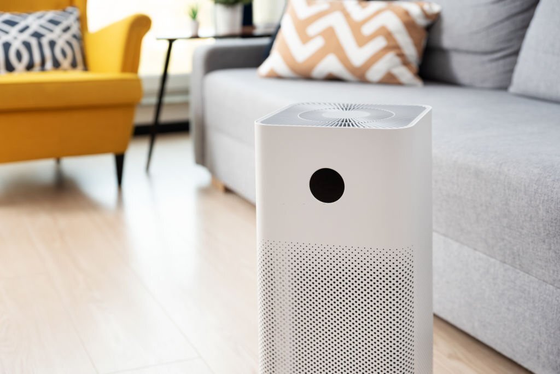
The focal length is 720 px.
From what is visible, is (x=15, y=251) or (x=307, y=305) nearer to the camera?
(x=307, y=305)

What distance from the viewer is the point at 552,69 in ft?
6.27

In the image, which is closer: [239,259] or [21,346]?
[21,346]

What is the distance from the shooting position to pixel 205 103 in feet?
9.11

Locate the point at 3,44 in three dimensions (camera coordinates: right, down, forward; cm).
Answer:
(-110, -56, 284)

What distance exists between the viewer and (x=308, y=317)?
108cm

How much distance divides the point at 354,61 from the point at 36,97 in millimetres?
1115

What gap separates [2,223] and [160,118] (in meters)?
1.62

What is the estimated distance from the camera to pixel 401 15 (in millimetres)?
2373

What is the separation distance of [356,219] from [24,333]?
918 mm

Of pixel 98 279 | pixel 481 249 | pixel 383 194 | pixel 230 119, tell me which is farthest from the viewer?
pixel 230 119

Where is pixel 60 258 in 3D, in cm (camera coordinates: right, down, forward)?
(-63, 20, 205)

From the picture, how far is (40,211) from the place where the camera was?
2492mm

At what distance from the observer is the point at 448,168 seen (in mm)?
1456

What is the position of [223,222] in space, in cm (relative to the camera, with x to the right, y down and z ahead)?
(-18, 12, 237)

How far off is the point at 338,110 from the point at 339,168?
0.55ft

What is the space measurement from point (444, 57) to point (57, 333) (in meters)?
1.53

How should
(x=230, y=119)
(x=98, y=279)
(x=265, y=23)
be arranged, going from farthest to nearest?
1. (x=265, y=23)
2. (x=230, y=119)
3. (x=98, y=279)

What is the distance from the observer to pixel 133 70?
278cm

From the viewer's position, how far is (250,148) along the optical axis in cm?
240

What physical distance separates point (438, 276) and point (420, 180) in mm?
546

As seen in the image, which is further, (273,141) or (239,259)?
(239,259)

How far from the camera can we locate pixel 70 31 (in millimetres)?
2980
